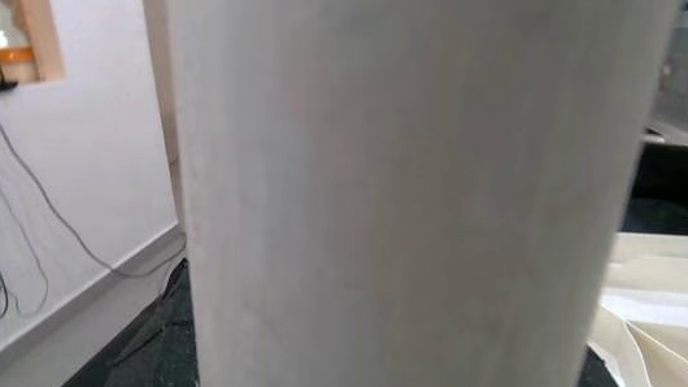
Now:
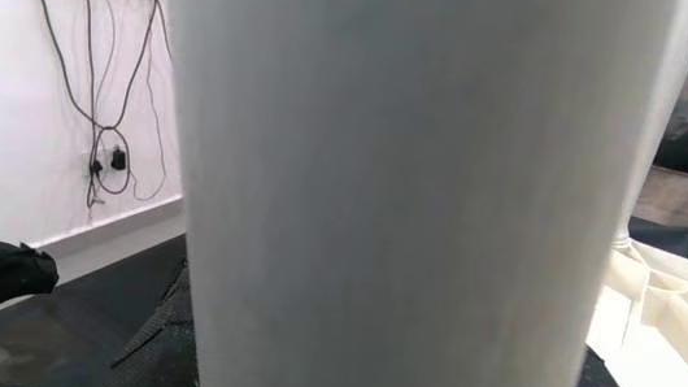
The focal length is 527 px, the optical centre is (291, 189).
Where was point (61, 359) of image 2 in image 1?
out of view
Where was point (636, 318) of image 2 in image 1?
hidden
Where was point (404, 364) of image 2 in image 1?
out of view
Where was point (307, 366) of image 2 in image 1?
out of view
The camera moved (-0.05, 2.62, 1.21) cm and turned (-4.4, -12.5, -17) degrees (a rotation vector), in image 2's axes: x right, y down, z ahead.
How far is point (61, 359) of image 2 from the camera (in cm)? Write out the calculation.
Same point in image 1: out of view, so can't triangulate
Depth ~ 30.8 cm
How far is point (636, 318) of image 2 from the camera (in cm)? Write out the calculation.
Same point in image 1: hidden, so can't triangulate
Depth ~ 38.5 cm
